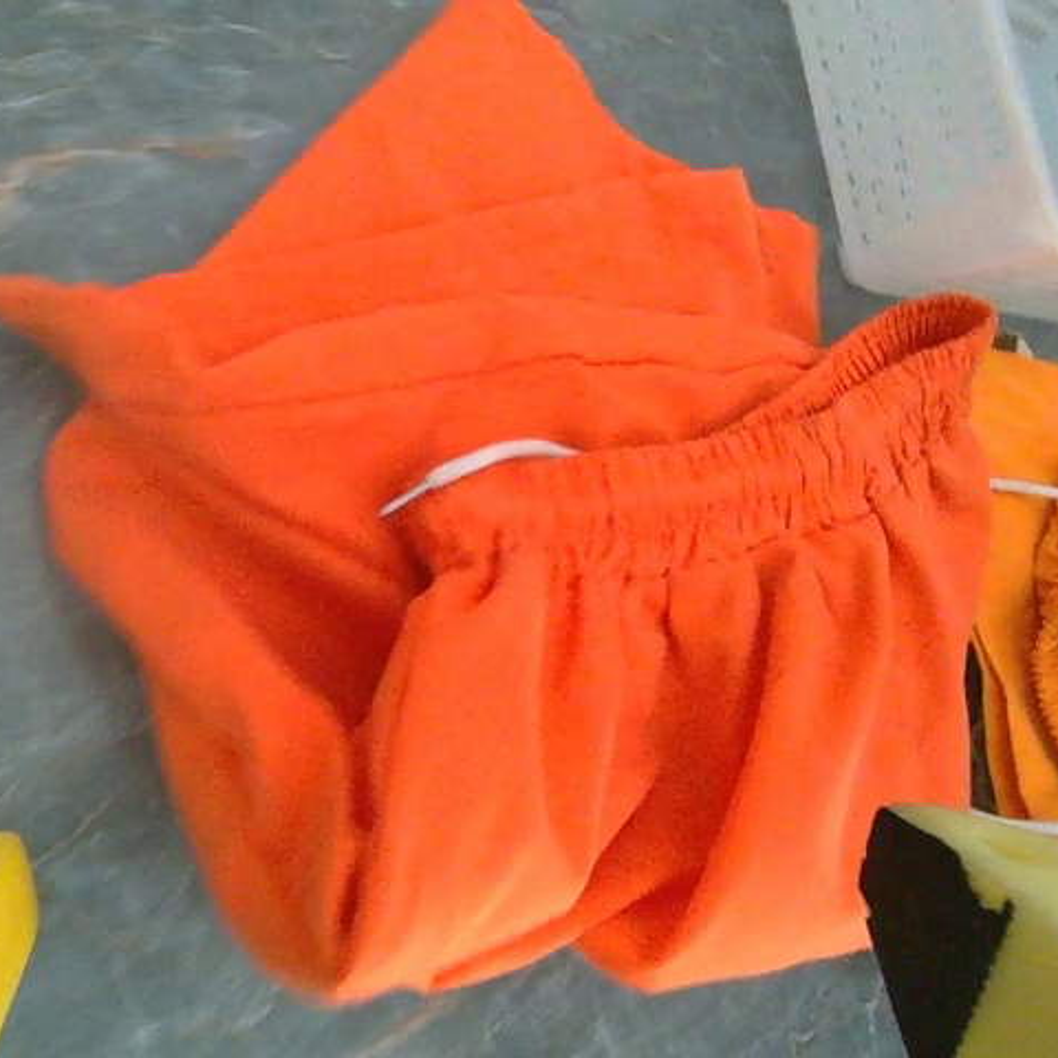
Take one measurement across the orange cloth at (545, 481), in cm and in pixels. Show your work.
Actual size ≈ 29.2 cm
Edge pixels: (368, 95), (770, 968)
Size in pixels = √((770 - 368)² + (968 - 95)²) = 961 px
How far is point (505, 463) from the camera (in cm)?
25.6
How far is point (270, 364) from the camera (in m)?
0.219
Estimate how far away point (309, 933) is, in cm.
16.0
